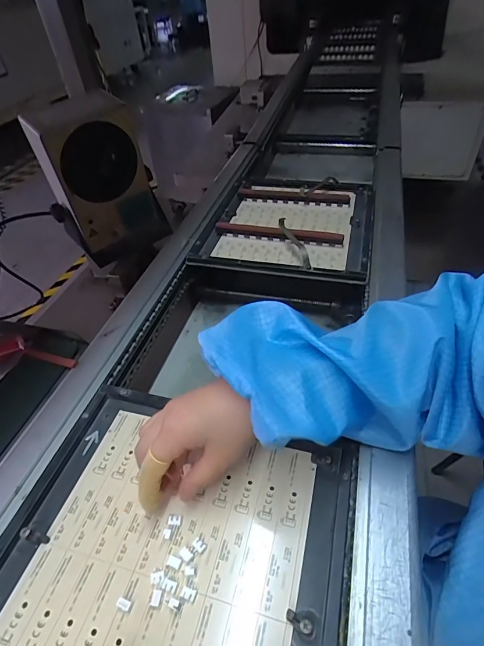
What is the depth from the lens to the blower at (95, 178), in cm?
64.8
